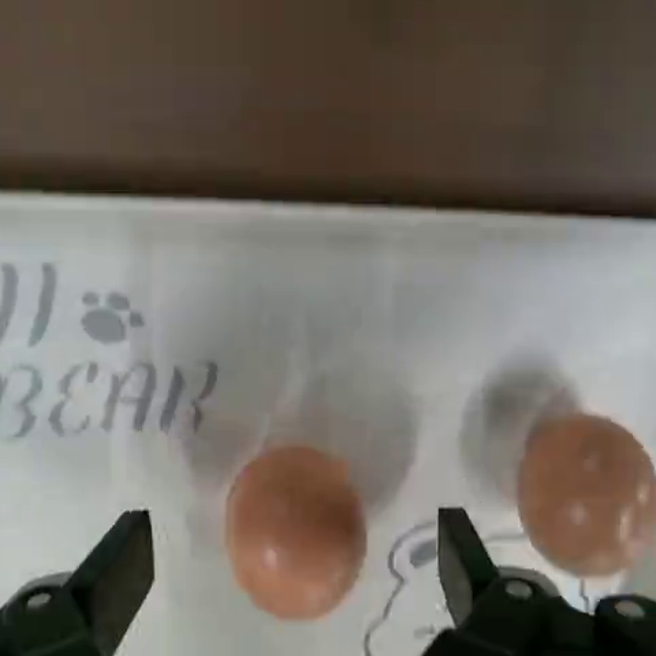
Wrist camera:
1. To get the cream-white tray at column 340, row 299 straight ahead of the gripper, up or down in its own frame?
Up.
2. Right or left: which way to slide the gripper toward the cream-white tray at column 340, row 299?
Right.
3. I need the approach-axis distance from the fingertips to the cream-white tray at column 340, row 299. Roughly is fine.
Approx. 8 millimetres.
